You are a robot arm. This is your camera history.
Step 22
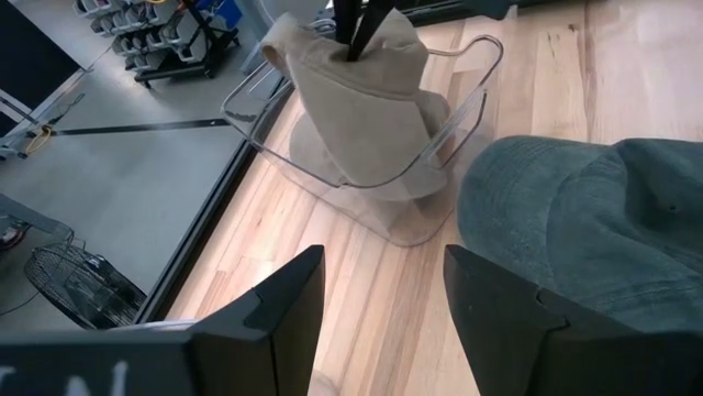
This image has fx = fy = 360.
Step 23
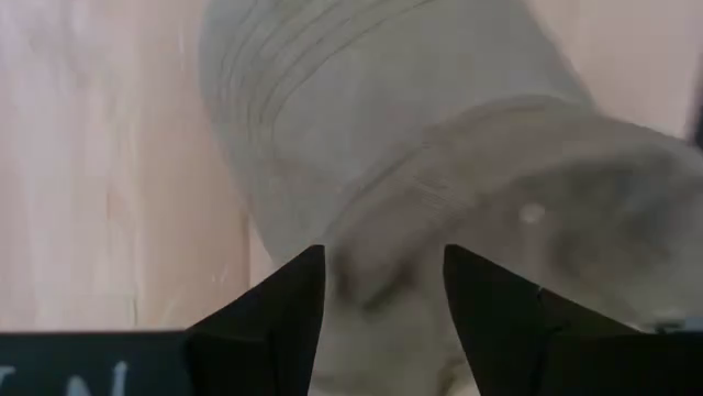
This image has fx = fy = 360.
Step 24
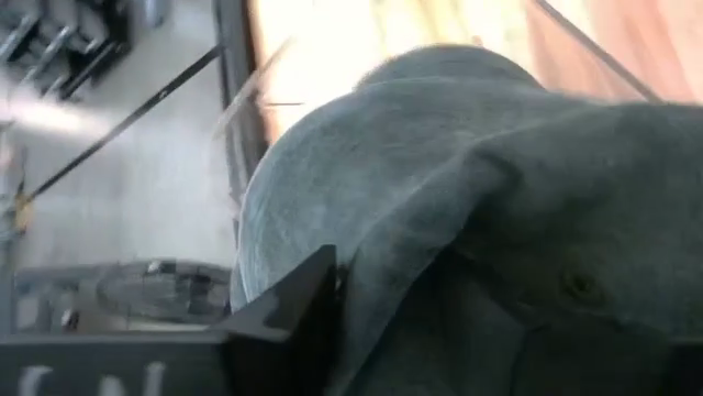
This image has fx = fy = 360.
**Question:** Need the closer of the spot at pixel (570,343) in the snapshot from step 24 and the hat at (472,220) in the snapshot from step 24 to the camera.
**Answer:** the spot at pixel (570,343) in the snapshot from step 24

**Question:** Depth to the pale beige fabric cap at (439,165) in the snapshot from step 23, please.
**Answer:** 0.5 feet

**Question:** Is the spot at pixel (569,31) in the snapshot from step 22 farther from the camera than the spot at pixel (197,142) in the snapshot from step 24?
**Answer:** no

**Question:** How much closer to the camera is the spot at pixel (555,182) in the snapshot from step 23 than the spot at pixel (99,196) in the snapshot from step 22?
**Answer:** 7.5 feet

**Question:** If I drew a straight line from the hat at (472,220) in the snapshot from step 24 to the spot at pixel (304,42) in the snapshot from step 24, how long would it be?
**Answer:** 0.9 feet

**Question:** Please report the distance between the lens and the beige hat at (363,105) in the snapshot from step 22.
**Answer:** 0.8 feet

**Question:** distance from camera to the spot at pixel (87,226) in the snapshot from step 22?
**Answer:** 7.5 feet

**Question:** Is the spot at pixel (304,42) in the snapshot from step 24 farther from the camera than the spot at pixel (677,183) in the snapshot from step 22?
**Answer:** yes

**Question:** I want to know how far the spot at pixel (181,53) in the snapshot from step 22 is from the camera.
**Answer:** 9.4 feet

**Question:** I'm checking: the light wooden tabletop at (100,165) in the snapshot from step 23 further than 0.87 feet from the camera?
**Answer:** no

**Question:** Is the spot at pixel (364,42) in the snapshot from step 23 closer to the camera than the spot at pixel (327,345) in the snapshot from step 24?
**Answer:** no

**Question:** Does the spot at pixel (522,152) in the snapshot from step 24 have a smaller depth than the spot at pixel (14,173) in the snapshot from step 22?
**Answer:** yes

